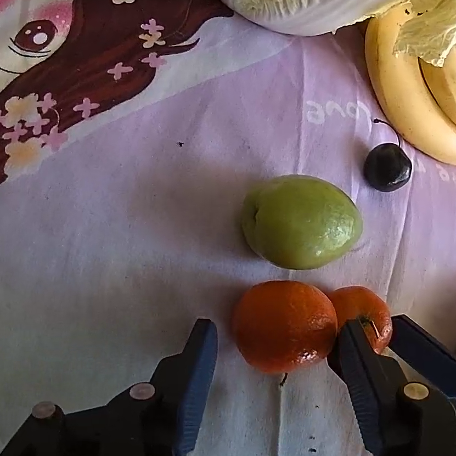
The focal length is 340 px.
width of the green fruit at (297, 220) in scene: 1.4 inches
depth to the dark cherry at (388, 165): 7.0 inches
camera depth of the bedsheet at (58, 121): 4.3 inches
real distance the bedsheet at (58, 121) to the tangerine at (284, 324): 4.7 inches
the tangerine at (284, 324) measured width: 1.5 inches
